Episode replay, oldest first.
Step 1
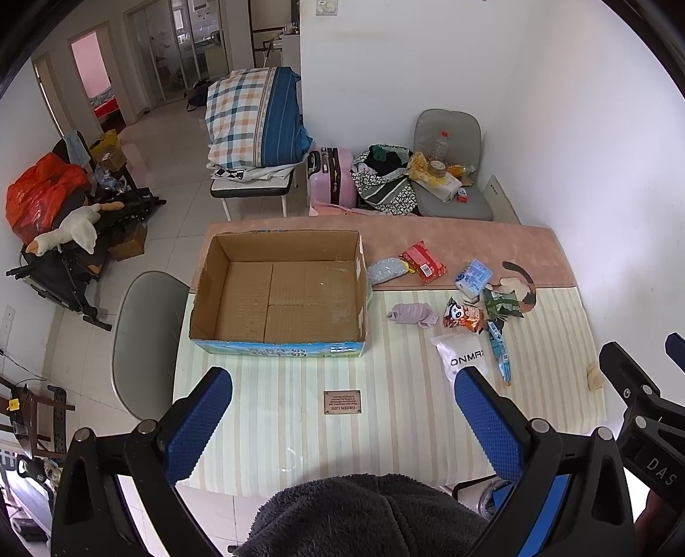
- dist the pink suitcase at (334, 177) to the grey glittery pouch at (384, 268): 68.5 cm
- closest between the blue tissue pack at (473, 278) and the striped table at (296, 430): the striped table
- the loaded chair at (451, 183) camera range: 106.1 cm
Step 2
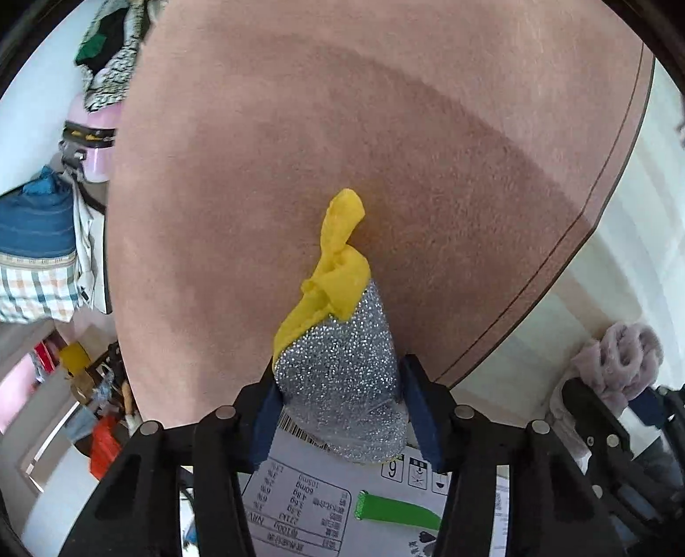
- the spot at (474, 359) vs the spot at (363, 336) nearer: the spot at (363, 336)
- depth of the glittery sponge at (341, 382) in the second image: 8.8 cm
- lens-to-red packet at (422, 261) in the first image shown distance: 53.0 cm
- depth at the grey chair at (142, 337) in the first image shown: 41.1 cm
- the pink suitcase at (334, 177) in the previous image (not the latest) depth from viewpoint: 107.0 cm
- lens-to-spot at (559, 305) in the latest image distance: 9.0 cm
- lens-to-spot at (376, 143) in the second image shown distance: 8.2 cm
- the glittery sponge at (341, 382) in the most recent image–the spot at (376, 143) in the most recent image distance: 8.1 cm
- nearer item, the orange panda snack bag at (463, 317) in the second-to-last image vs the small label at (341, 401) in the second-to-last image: the small label
